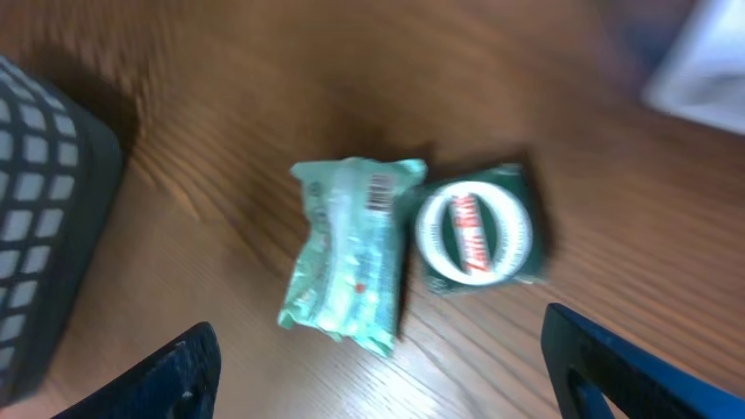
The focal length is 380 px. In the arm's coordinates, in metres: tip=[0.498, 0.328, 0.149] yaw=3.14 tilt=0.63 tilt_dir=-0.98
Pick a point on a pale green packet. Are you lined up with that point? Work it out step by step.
Pale green packet: at (342, 292)
Where the gripper would land, going straight down: (456, 288)
Gap right in the picture ≈ -0.067 m
Gap up in the picture ≈ -0.005 m
Picture right, in the arm's axes = (cos(yaw), sin(yaw)) = (cos(3.14), sin(3.14)) = (-1.000, 0.002)
Picture up, in the arm's axes = (-sin(yaw), cos(yaw)) = (-0.002, -1.000)
Move = gap right × picture right + gap up × picture up = -0.067 × (-1.000, 0.002) + (-0.005) × (-0.002, -1.000) = (0.067, 0.005) m
New position = tip + move = (0.498, 0.328) + (0.067, 0.005) = (0.565, 0.333) m
Distance to move = √(0.067² + 0.005²) = 0.067 m
Lined up (within 0.02 m)? 0.067 ≥ 0.02, so no
